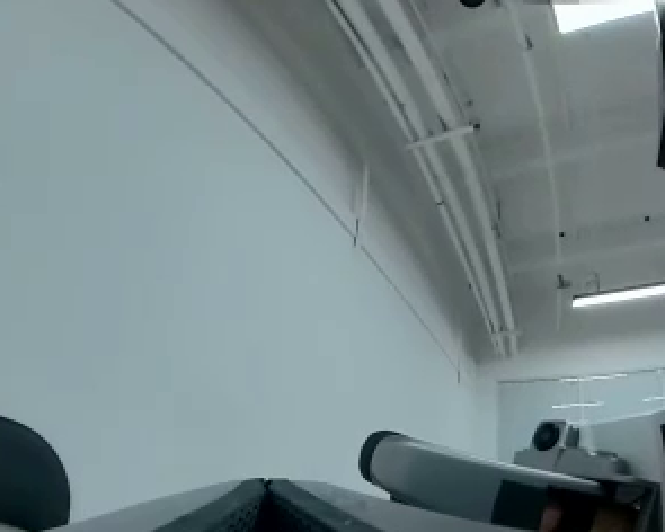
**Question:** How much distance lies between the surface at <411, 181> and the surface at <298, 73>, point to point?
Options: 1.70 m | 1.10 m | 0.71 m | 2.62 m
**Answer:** 1.70 m

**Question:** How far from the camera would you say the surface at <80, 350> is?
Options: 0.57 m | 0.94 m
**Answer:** 0.57 m

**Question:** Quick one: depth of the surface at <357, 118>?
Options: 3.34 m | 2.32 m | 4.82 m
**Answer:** 2.32 m

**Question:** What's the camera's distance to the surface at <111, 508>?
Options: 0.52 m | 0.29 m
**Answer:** 0.52 m

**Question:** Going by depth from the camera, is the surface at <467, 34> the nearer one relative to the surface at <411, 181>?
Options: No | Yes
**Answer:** Yes

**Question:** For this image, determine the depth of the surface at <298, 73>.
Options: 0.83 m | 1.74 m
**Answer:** 1.74 m

